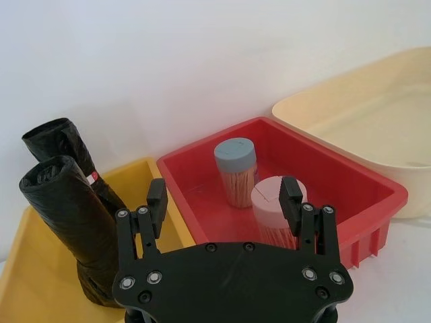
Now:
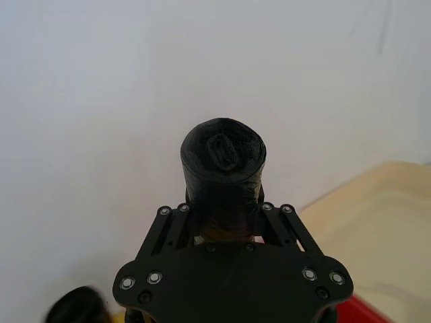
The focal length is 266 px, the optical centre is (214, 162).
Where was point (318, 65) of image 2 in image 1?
out of view
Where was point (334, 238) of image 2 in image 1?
[332, 132]
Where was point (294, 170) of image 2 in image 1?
[279, 48]
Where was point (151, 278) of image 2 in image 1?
on the gripper
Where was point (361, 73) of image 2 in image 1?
out of view
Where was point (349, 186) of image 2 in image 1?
[353, 78]
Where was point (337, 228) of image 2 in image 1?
[337, 123]
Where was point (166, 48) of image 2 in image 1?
out of view
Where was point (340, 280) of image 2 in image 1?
on the gripper
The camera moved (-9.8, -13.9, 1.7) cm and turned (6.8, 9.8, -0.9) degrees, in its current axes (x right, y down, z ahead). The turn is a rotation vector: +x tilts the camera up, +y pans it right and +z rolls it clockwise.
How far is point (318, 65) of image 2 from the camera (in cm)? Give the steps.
Same point in image 1: out of view, so can't triangulate
Depth ≈ 37.3 cm
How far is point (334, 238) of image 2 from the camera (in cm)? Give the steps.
Same point in image 1: (332, 132)
Lens distortion: small
Without the rotation = (332, 132) rotated by (-6.8, -9.8, 0.9) degrees = (281, 166)
Shift in y = 166 - 238 = -72 px
Pixels from centre = 166 - 162 = 4 px
Depth = (focal length · move down - pixels from centre · move ahead) / shift = (266 · (-13.9) - 4 · 1.7) / (-72) = (-3697.4 - 6.8) / (-72) = -3704.2 / (-72) = 51.4 cm
